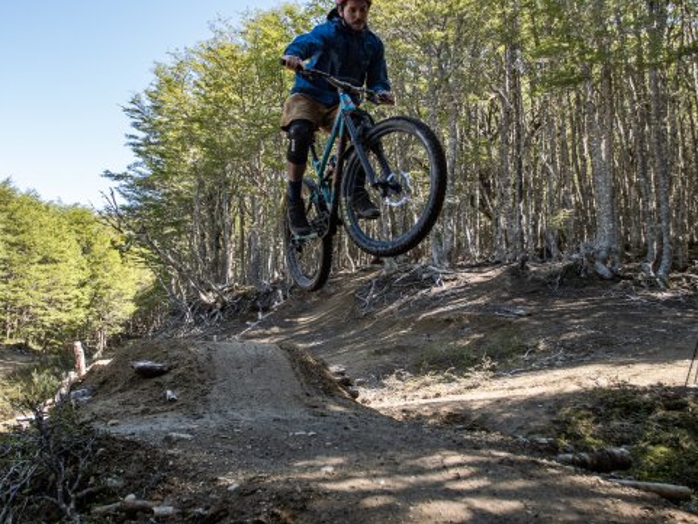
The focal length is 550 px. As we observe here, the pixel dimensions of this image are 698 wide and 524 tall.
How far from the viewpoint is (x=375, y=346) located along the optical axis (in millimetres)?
13655

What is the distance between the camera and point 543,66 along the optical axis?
17241 millimetres

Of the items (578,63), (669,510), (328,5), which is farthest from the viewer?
(328,5)

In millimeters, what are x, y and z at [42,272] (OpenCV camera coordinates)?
(-19766, 657, 34843)

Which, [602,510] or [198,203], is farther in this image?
[198,203]

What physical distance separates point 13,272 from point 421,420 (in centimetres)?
3372

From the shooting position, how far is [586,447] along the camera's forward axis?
6.48 m

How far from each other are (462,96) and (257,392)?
13321 millimetres

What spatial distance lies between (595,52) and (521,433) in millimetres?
9678

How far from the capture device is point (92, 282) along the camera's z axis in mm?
39553

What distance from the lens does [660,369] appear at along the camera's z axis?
8.67 meters

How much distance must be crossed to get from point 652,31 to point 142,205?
2536 centimetres

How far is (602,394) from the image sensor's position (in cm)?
749

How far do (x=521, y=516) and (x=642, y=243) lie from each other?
18079 mm

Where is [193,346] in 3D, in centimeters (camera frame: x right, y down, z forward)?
(-237, 128, 834)

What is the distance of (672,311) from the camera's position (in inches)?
467

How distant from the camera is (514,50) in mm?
16326

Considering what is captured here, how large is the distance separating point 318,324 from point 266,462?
1343cm

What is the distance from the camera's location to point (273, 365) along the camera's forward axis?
8.04 metres

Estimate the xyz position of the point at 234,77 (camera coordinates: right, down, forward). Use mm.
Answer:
(-4566, -7318, 21806)

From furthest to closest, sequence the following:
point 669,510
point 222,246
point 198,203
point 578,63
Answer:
point 222,246 > point 198,203 > point 578,63 > point 669,510

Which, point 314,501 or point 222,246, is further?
point 222,246

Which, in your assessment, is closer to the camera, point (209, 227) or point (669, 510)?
point (669, 510)
